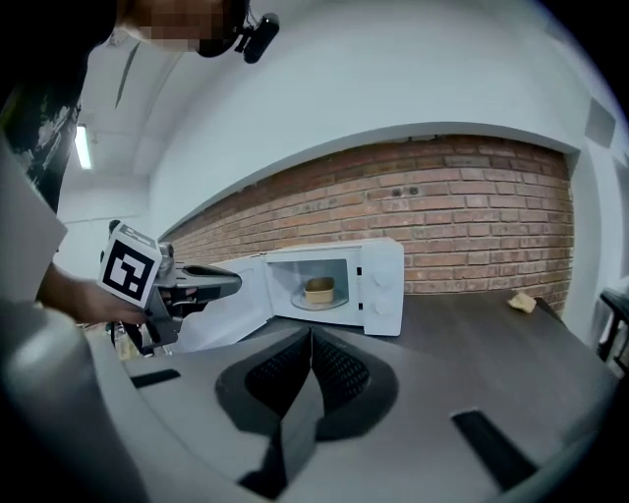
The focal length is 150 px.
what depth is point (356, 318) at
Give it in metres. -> Point (356, 318) sits about 0.397 metres away.
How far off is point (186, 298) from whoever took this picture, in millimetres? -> Roughly 159 millimetres.
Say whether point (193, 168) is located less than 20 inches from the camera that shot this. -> nope
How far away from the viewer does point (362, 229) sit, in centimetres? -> Point (362, 229) sits about 62.2 centimetres away.
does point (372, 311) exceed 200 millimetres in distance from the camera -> yep
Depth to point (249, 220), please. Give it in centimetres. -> Roughly 91.1 centimetres.
